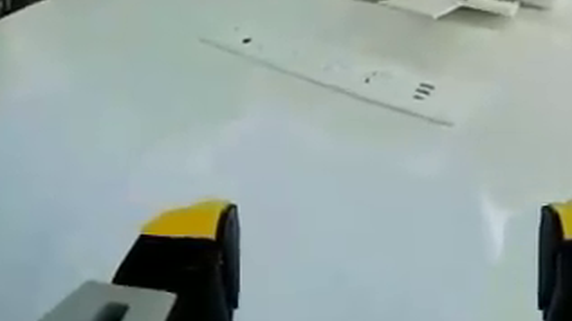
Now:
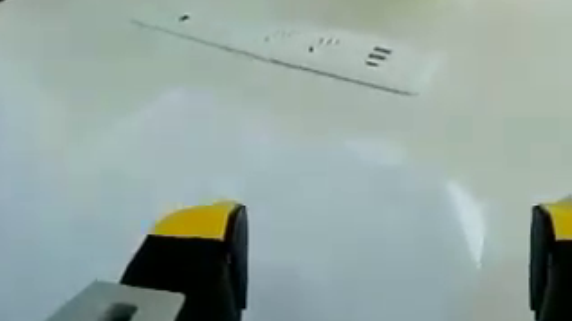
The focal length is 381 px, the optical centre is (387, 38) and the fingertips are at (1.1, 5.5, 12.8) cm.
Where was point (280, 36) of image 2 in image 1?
[323, 62]
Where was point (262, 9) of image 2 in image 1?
[304, 34]
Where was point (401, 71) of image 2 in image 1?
[439, 103]
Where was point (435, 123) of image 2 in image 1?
[468, 150]
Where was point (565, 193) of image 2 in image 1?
out of view
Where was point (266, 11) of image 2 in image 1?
[308, 36]
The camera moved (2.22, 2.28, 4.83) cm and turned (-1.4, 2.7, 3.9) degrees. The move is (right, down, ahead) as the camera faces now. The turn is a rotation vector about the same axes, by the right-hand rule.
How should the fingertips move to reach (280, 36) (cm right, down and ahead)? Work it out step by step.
In image 1: (323, 62)
Lens distortion: too large to triangulate
Estimated depth ≈ 29.5 cm
Right of the camera ≈ -8.5 cm
Down from the camera ≈ -0.1 cm
From the fingertips = (right, down, depth) - fingertips = (-8.5, -0.1, 29.5) - (1.1, 5.5, 12.8) = (-9.6, -5.6, 16.7) cm
Between the fingers? no
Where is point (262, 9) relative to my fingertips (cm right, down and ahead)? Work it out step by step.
In image 1: (304, 34)
Lens distortion: too large to triangulate
Estimated depth ≈ 34.8 cm
Right of the camera ≈ -11.8 cm
Down from the camera ≈ -2.7 cm
From the fingertips = (right, down, depth) - fingertips = (-11.8, -2.7, 34.8) - (1.1, 5.5, 12.8) = (-12.9, -8.2, 22.0) cm
Between the fingers? no
